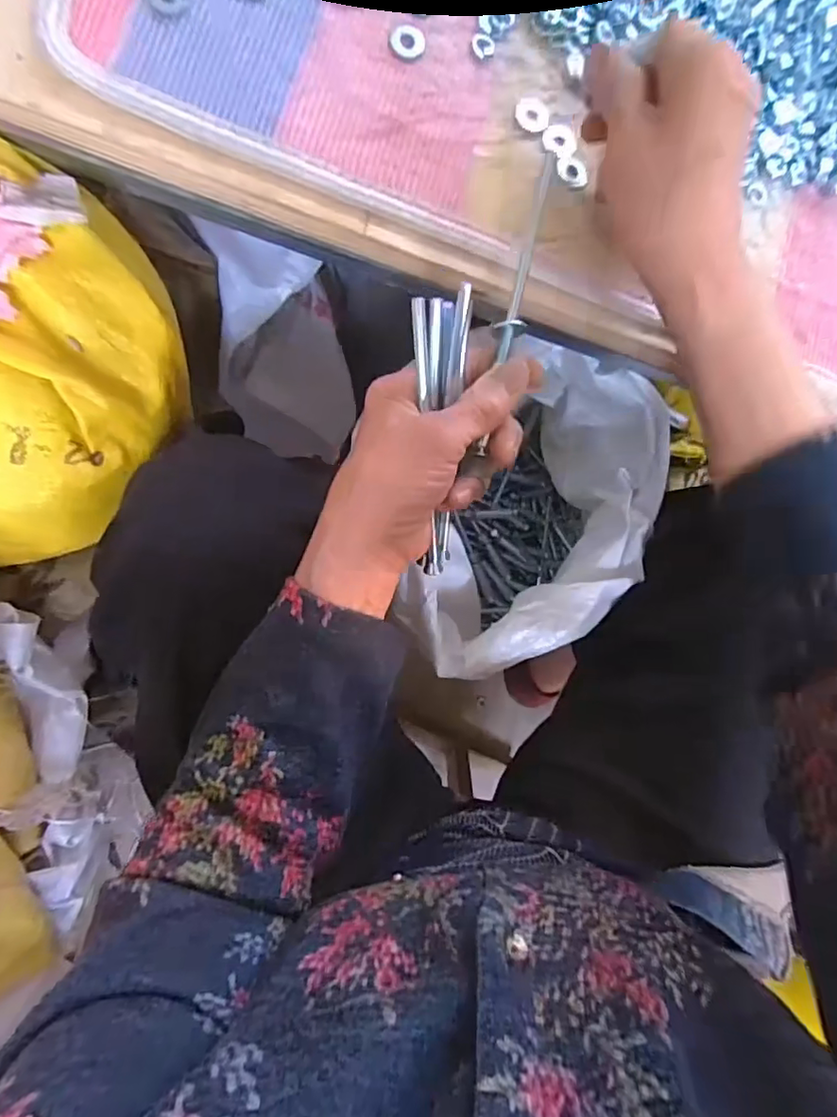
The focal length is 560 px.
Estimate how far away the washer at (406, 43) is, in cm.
31.2
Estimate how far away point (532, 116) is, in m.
0.320
